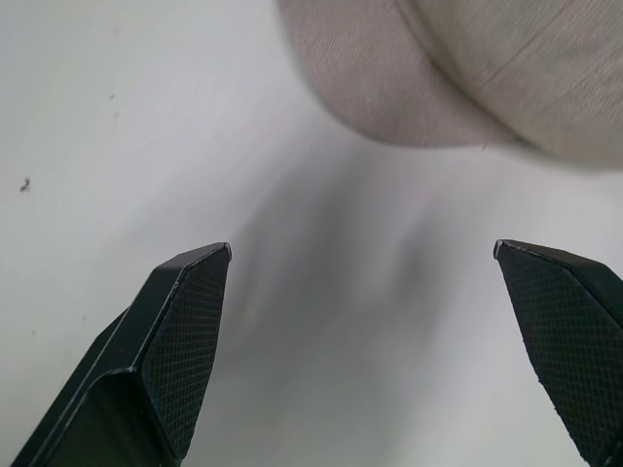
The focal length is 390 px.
(1) the depth at the point at (x=423, y=88)?
Solution: 6.4 in.
(2) the depth at the point at (x=218, y=246)?
Solution: 3.8 in.
(3) the depth at the point at (x=372, y=216)?
Solution: 6.4 in.
(4) the depth at the point at (x=203, y=211)?
Solution: 5.9 in.
(5) the depth at the point at (x=302, y=229)?
Solution: 6.1 in.
(6) the depth at the point at (x=393, y=28)?
Solution: 6.3 in.
(7) How far is the point at (x=399, y=54) from where the picture was taken?
Solution: 6.4 in.
